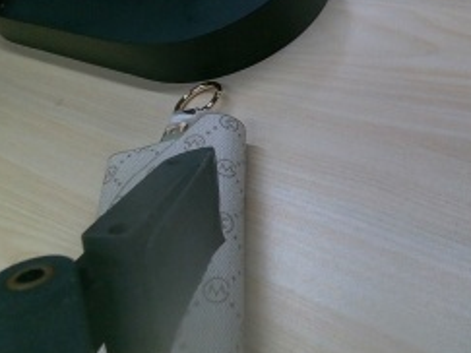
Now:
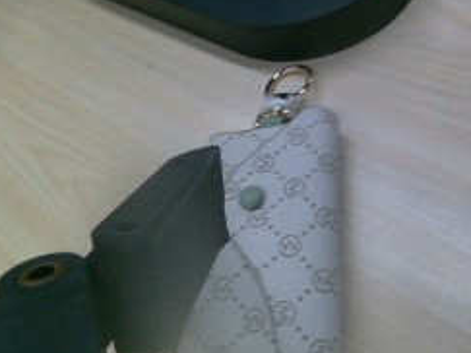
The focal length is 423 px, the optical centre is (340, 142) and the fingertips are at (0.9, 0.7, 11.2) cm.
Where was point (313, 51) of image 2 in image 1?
[222, 68]
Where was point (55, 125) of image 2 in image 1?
out of view
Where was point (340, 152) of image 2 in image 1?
[245, 159]
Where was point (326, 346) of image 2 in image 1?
out of view
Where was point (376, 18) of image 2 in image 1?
[286, 29]
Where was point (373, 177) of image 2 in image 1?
[282, 182]
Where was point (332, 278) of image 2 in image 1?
[227, 287]
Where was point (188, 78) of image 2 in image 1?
[97, 109]
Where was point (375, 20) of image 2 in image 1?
[284, 31]
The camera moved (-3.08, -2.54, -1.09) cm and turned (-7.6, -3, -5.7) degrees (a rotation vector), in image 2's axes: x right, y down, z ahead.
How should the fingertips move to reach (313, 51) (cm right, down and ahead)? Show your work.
Match in image 1: (222, 68)
Lens distortion: small
Without the rotation = (222, 68) rotated by (7.6, 3, 5.7) degrees = (253, -1)
Parallax in x = 253 - 313 = -60 px
Pixels from centre = 253 - 340 = -87 px
Depth = (focal length · move right - pixels from centre · move ahead) / parallax = (423 · (-3.08) - (-87) · (-1.09)) / (-60) = (-1302.84 - 94.83) / (-60) = -1397.67 / (-60) = 23.3 cm
Right of the camera = (x - centre x) · depth / focal length = (313 - 340) · 23.3 / 423 = -1.5 cm
Down from the camera = (y - centre y) · depth / focal length = (51 - 142) · 23.3 / 423 = -5.0 cm
Offset = (right, down, depth) - fingertips = (-1.5, -5.0, 23.3) - (0.9, 0.7, 11.2) = (-2.4, -5.7, 12.1) cm
Is that point where the fingertips would close? no
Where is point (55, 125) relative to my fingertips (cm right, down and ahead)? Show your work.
Match in image 1: out of view, so can't triangulate
Depth by eye ≈ 25.6 cm
Right of the camera ≈ -17.5 cm
Down from the camera ≈ -1.1 cm
Offset = (right, down, depth) - fingertips = (-17.5, -1.1, 25.6) - (0.9, 0.7, 11.2) = (-18.4, -1.8, 14.4) cm
Is that point where the fingertips would close? no
